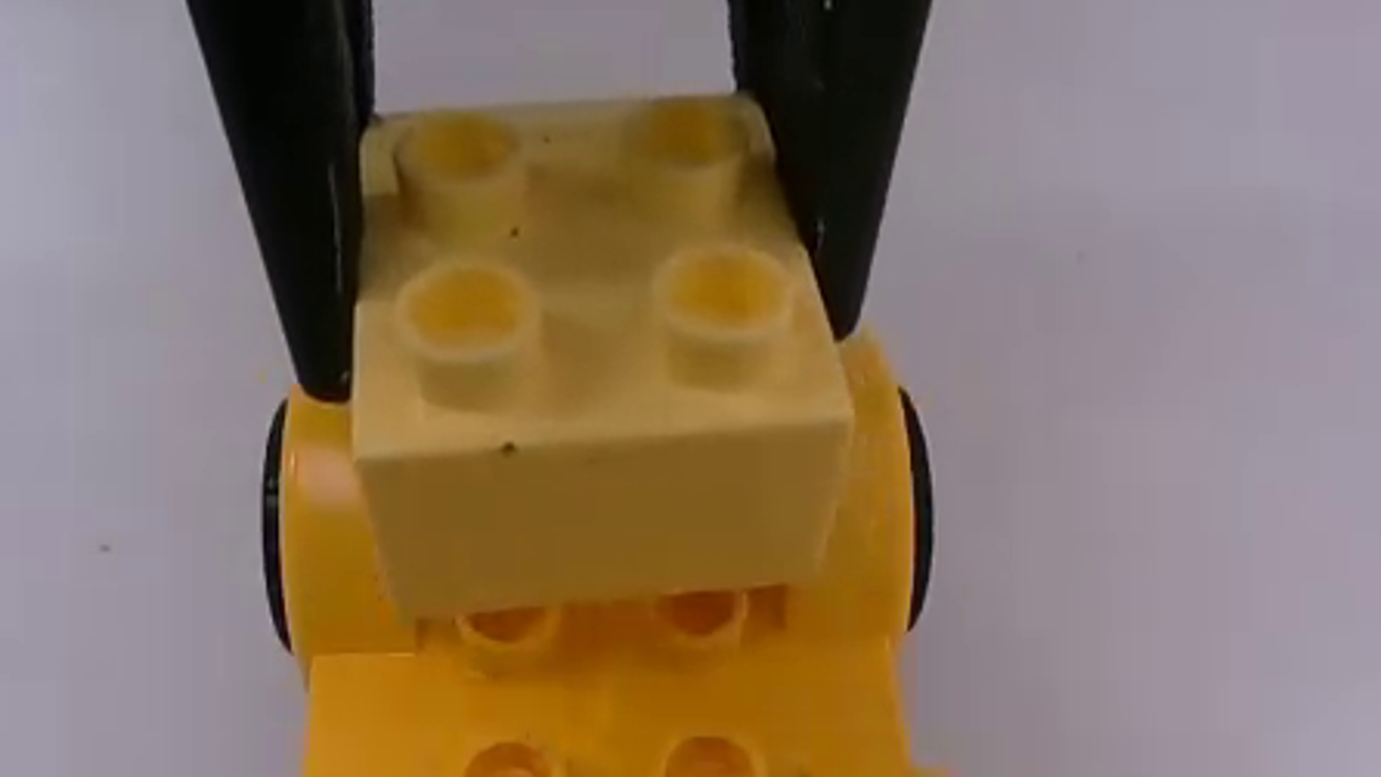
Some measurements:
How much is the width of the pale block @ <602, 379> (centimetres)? 3.3 centimetres
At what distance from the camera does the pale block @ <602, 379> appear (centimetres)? Approximately 8.3 centimetres.
